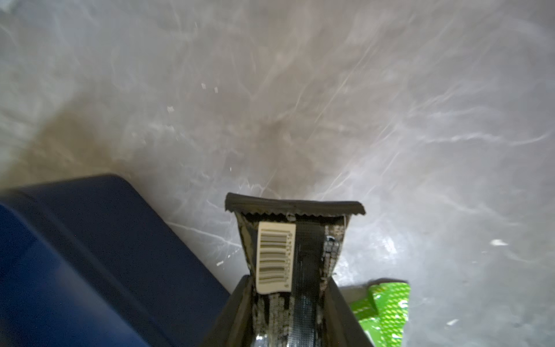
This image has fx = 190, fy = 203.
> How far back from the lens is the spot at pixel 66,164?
15 cm.
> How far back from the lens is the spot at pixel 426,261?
15 cm.
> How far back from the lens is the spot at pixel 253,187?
15 cm.
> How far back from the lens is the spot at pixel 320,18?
13 cm.
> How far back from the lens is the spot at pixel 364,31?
13 cm.
